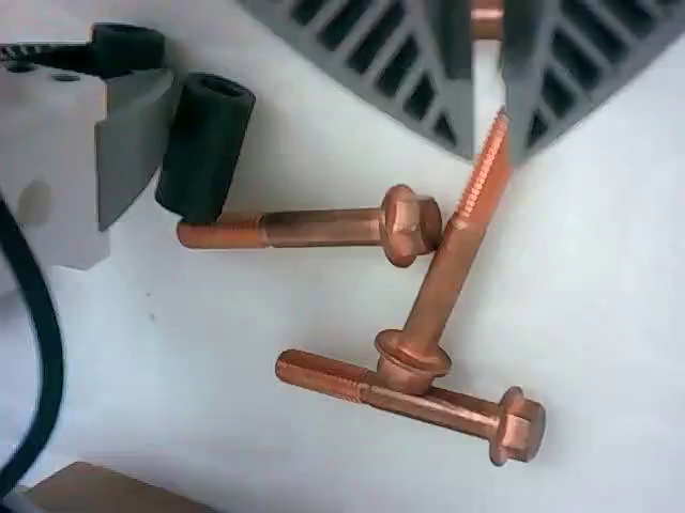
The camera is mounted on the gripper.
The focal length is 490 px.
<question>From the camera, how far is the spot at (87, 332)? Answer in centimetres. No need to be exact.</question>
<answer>Roughly 20 centimetres</answer>
